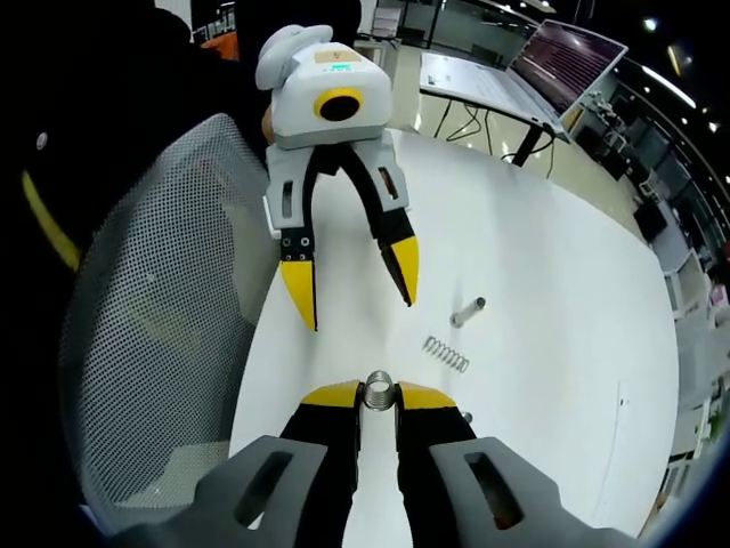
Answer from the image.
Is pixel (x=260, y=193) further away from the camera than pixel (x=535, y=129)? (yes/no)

No

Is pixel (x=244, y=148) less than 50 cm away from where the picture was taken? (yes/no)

Yes

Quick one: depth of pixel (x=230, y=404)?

21.4 cm

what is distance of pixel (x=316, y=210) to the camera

30.8 cm

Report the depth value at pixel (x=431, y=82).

28.3 cm

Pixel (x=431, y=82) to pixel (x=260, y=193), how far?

31.1 cm

